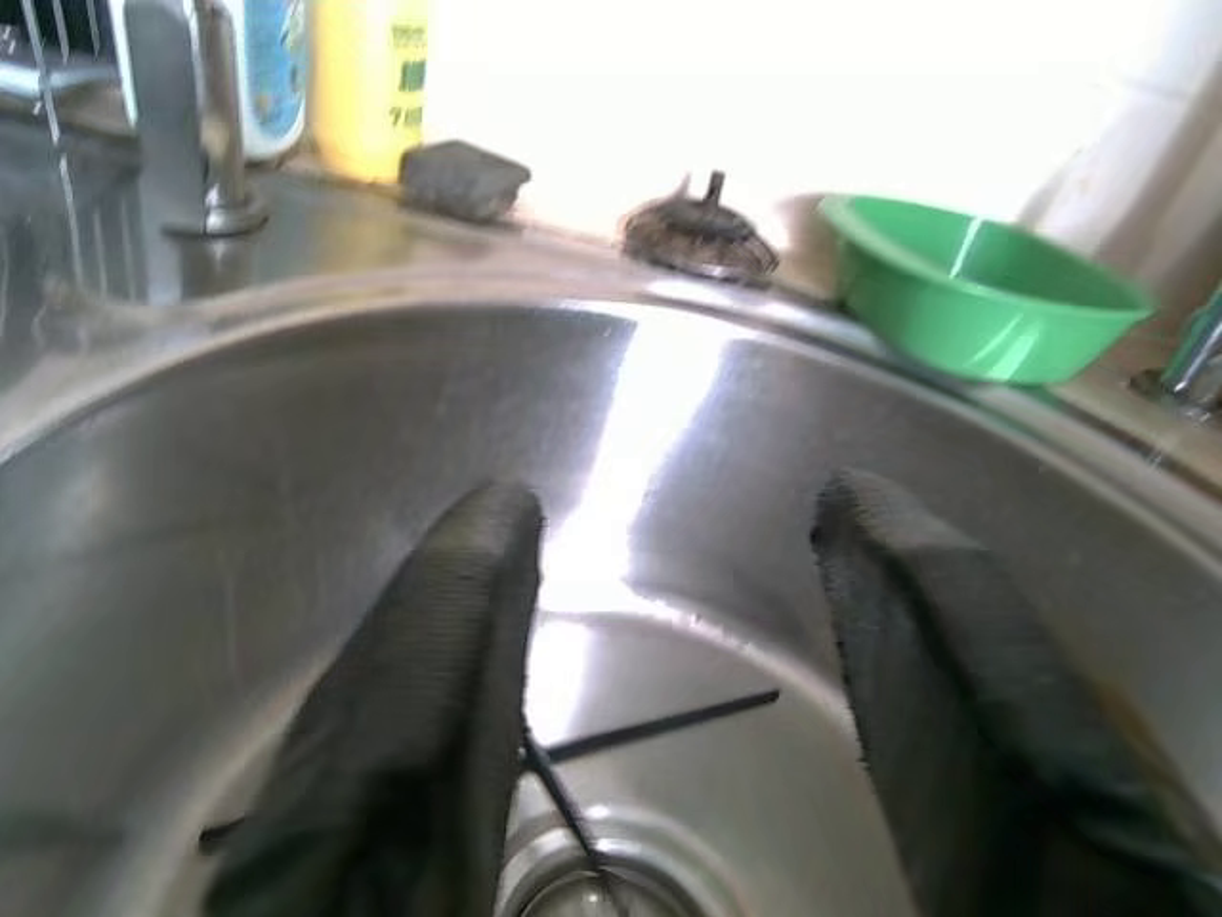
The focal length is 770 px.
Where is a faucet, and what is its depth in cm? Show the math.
Position in the image: (180, 39)
Endpoints: (138, 125), (237, 107)
Span in the image = √((237 − 138)² + (125 − 107)²) = 101 px
Real span ≈ 3.2 cm
Depth = focal length × real span / span in the image = 770 × 3.2 / 101 = 24.4 cm
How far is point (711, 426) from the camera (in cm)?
33.1
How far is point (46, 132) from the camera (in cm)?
31.8
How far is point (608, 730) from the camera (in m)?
0.35
